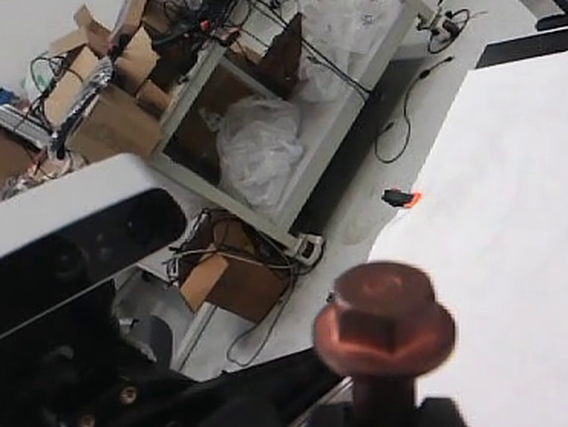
Distance from pixel (x=26, y=117) to pixel (x=313, y=286) (cm)?
About 130cm.
How far is pixel (x=192, y=334) to pixel (x=400, y=322) (cm)?
That's roughly 302cm.
Which of pixel (x=507, y=150) and pixel (x=313, y=286) is the camera farther from?
Pixel (x=313, y=286) is further away.
Tell me the distance between the camera and pixel (x=449, y=83). I need it in cm.
I'd estimate 241cm.
